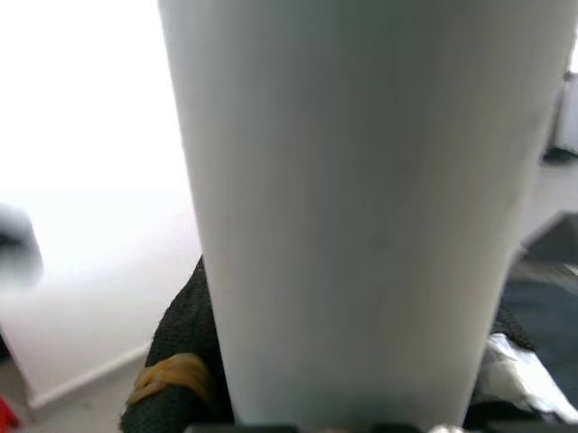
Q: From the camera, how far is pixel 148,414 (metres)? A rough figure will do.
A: 0.06 m from the camera.
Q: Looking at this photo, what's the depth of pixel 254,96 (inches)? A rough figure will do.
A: Depth: 2 in.
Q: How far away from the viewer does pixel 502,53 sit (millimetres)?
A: The depth is 42 mm.
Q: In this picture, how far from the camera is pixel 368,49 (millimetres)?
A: Roughly 39 mm from the viewpoint.
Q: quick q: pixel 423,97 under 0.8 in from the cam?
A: No.
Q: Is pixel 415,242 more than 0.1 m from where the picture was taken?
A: No.
